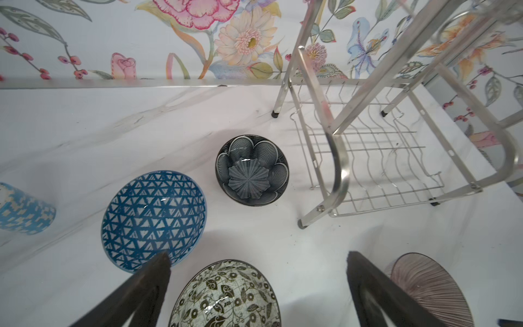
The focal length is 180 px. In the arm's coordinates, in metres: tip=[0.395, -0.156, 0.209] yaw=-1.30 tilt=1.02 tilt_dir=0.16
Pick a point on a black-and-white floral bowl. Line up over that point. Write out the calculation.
Black-and-white floral bowl: pixel (226, 297)
Where the gripper would land: (234, 272)
Gap right in the picture ≈ -0.007 m
Gap up in the picture ≈ -0.026 m
Picture right, in the arm's axes = (cos(yaw), sin(yaw)) = (cos(-1.30), sin(-1.30)) = (0.267, -0.964)
Picture up, in the arm's axes = (-sin(yaw), cos(yaw)) = (0.964, 0.267)
Move = gap right × picture right + gap up × picture up = -0.007 × (0.267, -0.964) + (-0.026) × (0.964, 0.267) = (-0.027, 0.000) m
Target = tip + move = (0.395, -0.156) + (-0.027, 0.000) = (0.368, -0.156) m
Length of the move = √((-0.027)² + 0.000²) = 0.027 m
Lined up already (within 0.02 m)? 0.027 ≥ 0.02, so no
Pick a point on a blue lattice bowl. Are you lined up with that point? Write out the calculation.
Blue lattice bowl: pixel (154, 218)
Where the gripper would land: (234, 272)
Gap right in the picture ≈ -0.118 m
Gap up in the picture ≈ 0.065 m
Picture right, in the arm's axes = (cos(yaw), sin(yaw)) = (cos(-1.30), sin(-1.30)) = (0.267, -0.964)
Picture up, in the arm's axes = (-sin(yaw), cos(yaw)) = (0.964, 0.267)
Move = gap right × picture right + gap up × picture up = -0.118 × (0.267, -0.964) + 0.065 × (0.964, 0.267) = (0.031, 0.131) m
Target = tip + move = (0.395, -0.156) + (0.031, 0.131) = (0.426, -0.025) m
Length of the move = √(0.031² + 0.131²) = 0.135 m
Lined up (within 0.02 m)? 0.135 ≥ 0.02, so no
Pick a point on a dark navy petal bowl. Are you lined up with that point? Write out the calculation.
Dark navy petal bowl: pixel (252, 169)
Where the gripper would land: (234, 272)
Gap right in the picture ≈ 0.025 m
Gap up in the picture ≈ 0.149 m
Picture right, in the arm's axes = (cos(yaw), sin(yaw)) = (cos(-1.30), sin(-1.30)) = (0.267, -0.964)
Picture up, in the arm's axes = (-sin(yaw), cos(yaw)) = (0.964, 0.267)
Move = gap right × picture right + gap up × picture up = 0.025 × (0.267, -0.964) + 0.149 × (0.964, 0.267) = (0.150, 0.016) m
Target = tip + move = (0.395, -0.156) + (0.150, 0.016) = (0.545, -0.140) m
Length of the move = √(0.150² + 0.016²) = 0.151 m
Lined up (within 0.02 m)? 0.151 ≥ 0.02, so no
